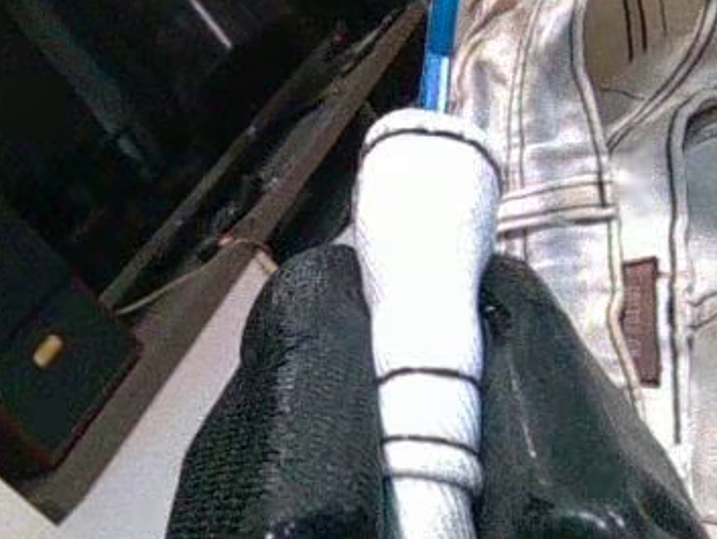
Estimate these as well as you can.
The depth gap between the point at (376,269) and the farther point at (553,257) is 18 centimeters.
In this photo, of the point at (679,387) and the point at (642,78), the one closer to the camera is the point at (679,387).
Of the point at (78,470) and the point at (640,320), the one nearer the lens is the point at (640,320).
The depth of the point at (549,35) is 28 centimeters.
